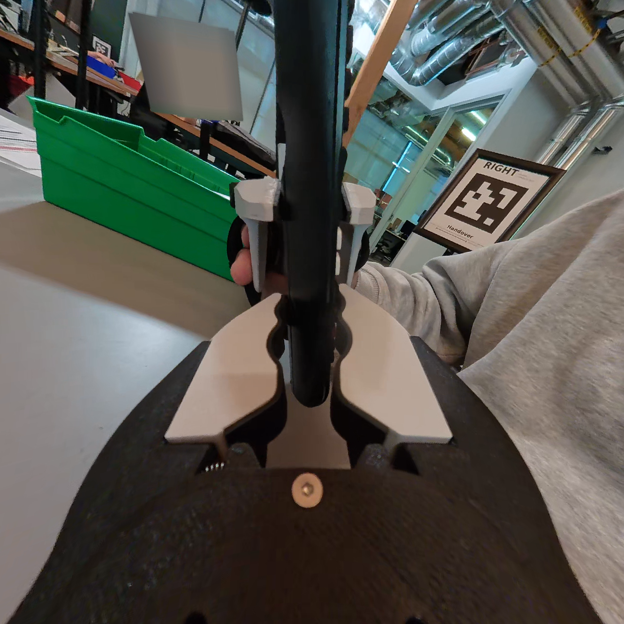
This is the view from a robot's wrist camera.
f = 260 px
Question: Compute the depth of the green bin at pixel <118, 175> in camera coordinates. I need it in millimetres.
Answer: Roughly 291 millimetres

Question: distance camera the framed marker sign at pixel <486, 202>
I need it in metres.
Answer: Roughly 0.772 metres

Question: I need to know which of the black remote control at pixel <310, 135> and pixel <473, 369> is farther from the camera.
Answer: Pixel <473, 369>

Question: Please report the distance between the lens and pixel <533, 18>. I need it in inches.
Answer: Roughly 73.6 inches

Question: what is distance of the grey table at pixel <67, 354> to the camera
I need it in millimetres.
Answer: Roughly 173 millimetres

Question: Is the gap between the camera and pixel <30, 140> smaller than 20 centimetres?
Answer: No

